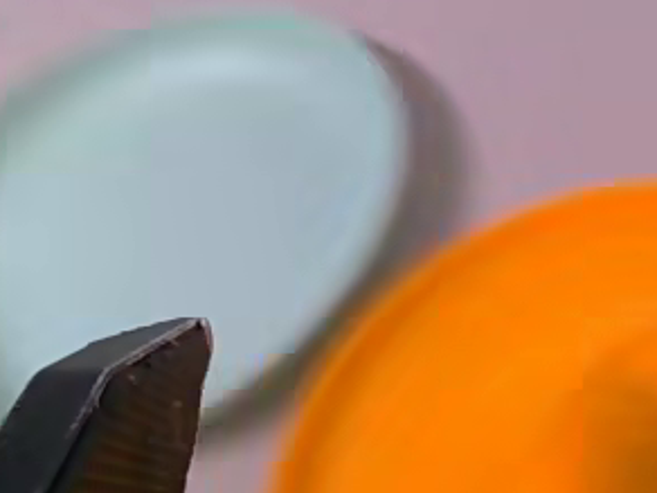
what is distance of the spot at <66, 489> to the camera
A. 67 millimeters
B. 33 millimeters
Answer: A
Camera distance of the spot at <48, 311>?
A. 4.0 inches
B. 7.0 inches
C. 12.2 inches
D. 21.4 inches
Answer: C
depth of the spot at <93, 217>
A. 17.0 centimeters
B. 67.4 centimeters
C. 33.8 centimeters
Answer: C
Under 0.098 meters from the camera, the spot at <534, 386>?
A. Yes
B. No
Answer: B
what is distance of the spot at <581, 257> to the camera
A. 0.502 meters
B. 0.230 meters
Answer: B
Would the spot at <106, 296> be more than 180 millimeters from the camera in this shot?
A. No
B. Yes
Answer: B
